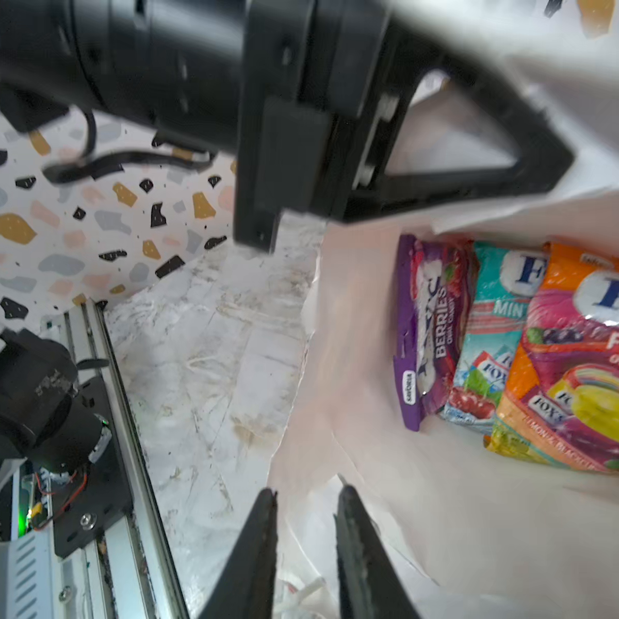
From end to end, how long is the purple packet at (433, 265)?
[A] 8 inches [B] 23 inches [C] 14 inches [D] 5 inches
D
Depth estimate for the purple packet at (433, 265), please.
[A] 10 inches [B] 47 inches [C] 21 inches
A
